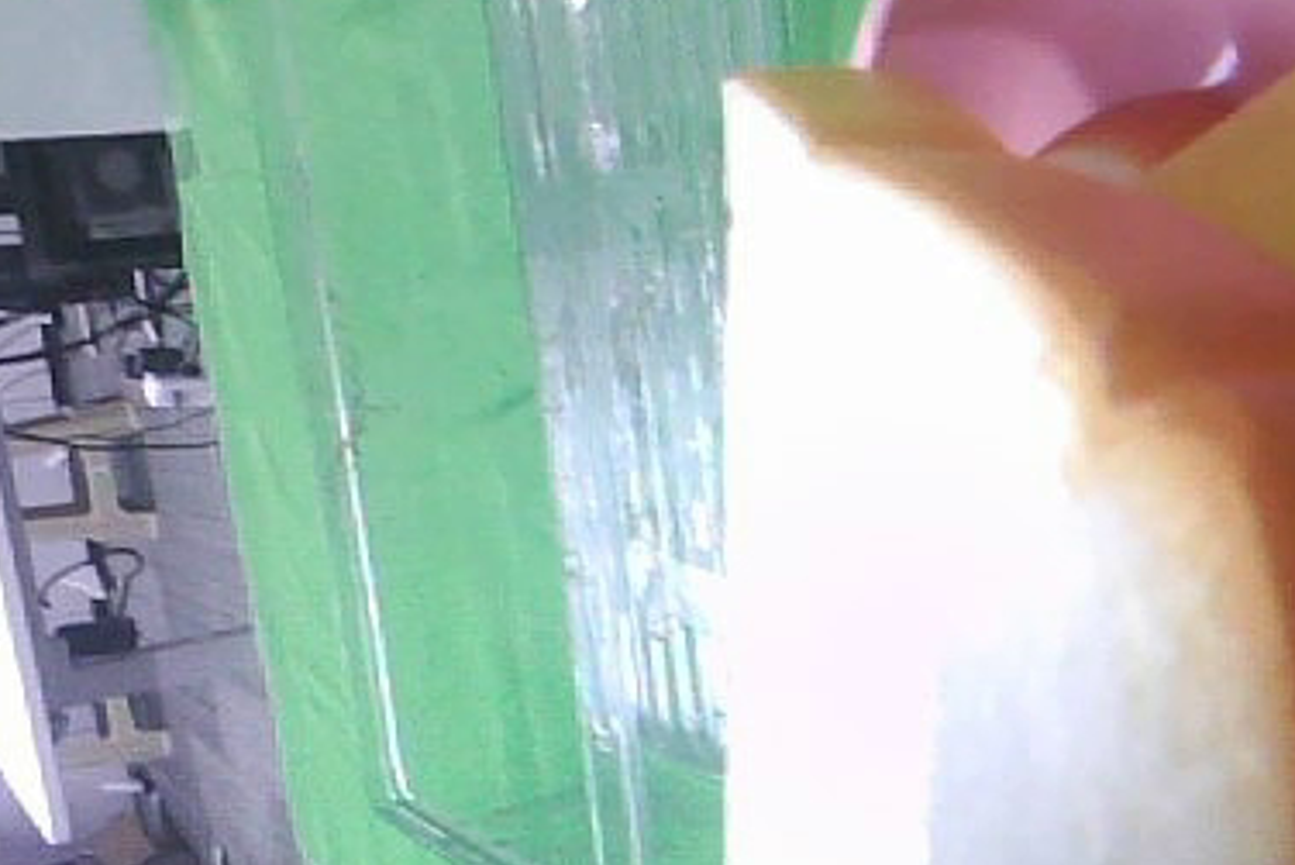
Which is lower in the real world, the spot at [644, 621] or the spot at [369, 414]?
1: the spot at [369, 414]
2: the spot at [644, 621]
2: the spot at [644, 621]
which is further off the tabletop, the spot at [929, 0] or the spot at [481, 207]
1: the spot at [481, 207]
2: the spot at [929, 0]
2: the spot at [929, 0]
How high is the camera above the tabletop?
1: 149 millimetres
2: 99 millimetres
1: 149 millimetres
